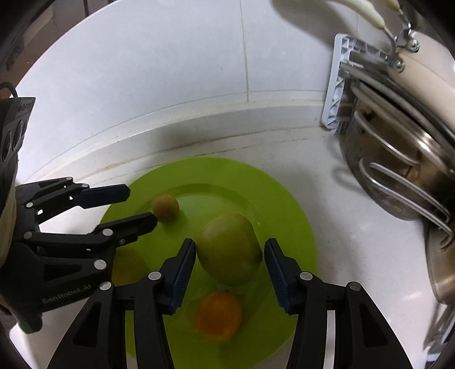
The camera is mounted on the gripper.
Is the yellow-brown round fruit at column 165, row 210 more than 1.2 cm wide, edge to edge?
Yes.
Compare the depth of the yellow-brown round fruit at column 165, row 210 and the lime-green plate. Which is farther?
The lime-green plate.
